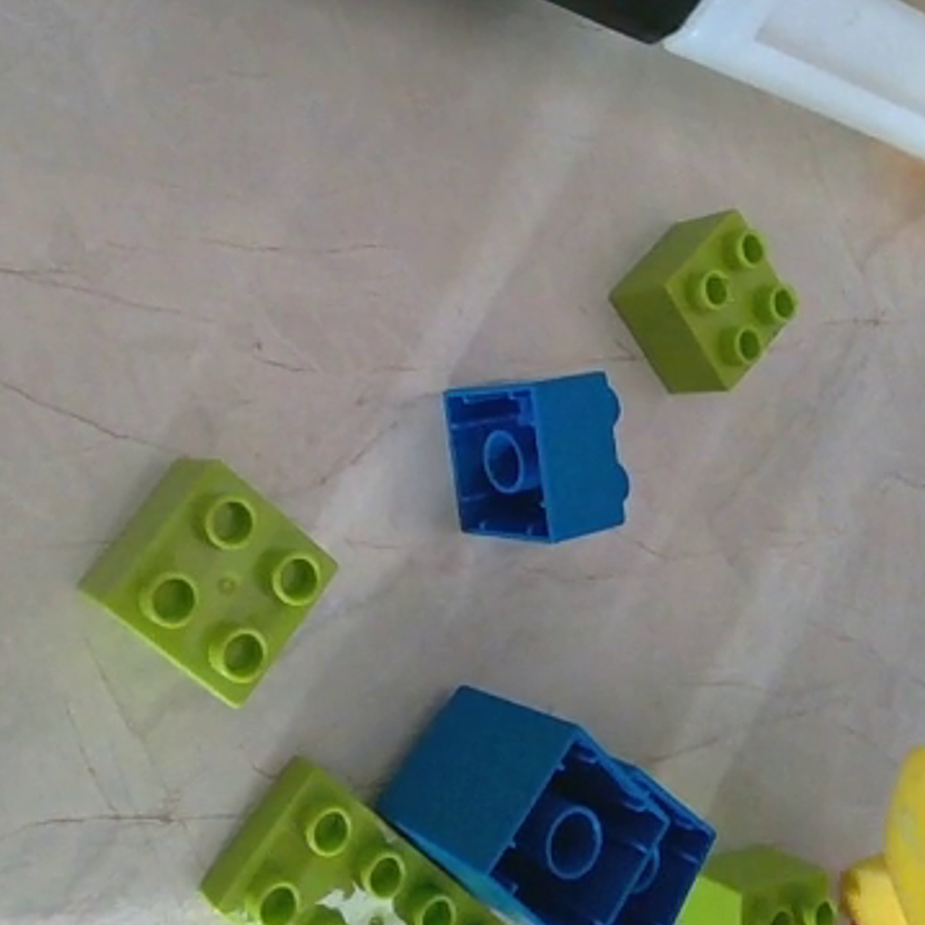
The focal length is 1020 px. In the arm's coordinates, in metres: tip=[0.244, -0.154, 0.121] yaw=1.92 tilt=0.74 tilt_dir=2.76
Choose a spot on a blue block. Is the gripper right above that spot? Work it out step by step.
Blue block: pixel (550, 828)
Where the gripper would land: (79, 653)
Gap right in the image ≈ 0.073 m
Gap up in the image ≈ -0.032 m
Image right, in the arm's axes = (cos(yaw), sin(yaw)) = (cos(1.92), sin(1.92)) = (-0.342, 0.940)
Image up, in the arm's axes = (-sin(yaw), cos(yaw)) = (-0.940, -0.342)
Move = gap right × image right + gap up × image up = 0.073 × (-0.342, 0.940) + (-0.032) × (-0.940, -0.342) = (0.005, 0.080) m
Target = tip + move = (0.244, -0.154) + (0.005, 0.080) = (0.249, -0.074) m
Distance to move = √(0.005² + 0.080²) = 0.080 m
Lined up (within 0.02 m)? 0.080 ≥ 0.02, so no
